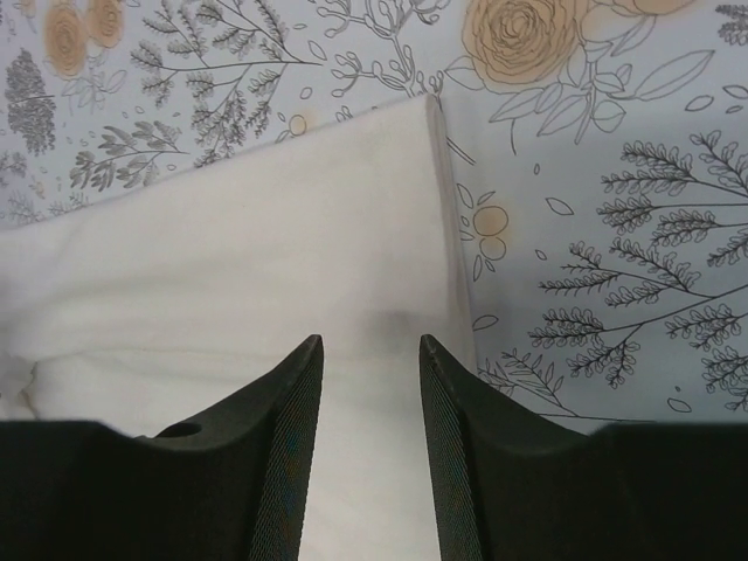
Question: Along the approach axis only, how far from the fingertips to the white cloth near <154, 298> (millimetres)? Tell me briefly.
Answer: Estimated 83 mm.

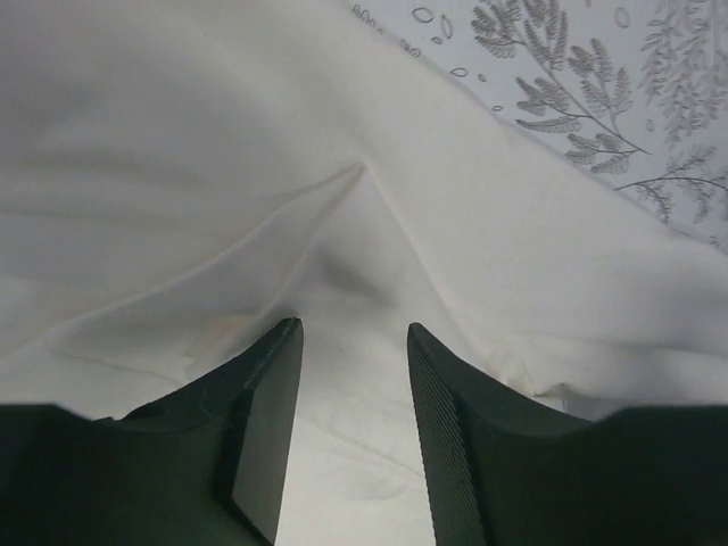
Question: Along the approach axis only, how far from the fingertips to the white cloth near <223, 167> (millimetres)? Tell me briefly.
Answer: Estimated 30 mm.

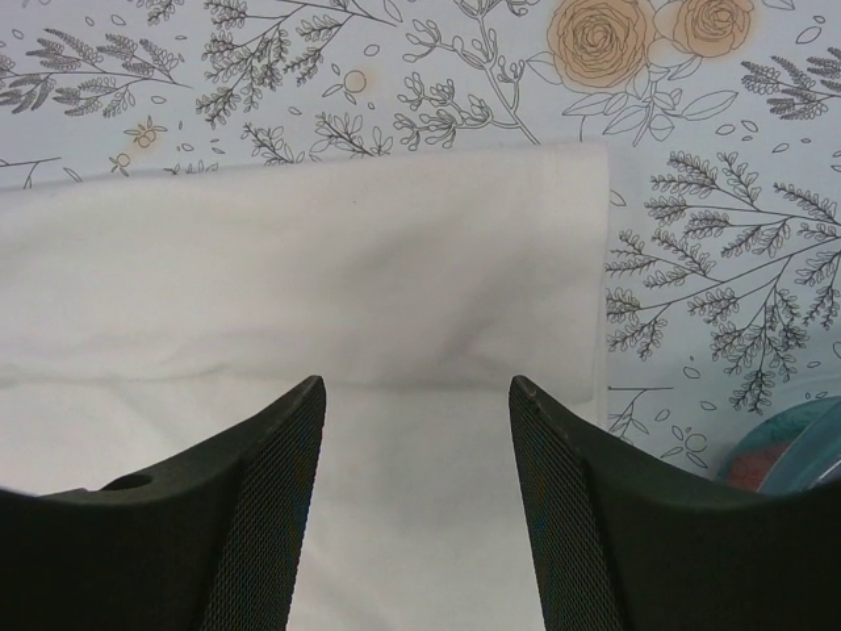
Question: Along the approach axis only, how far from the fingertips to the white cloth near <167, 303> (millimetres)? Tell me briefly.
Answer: Estimated 71 mm.

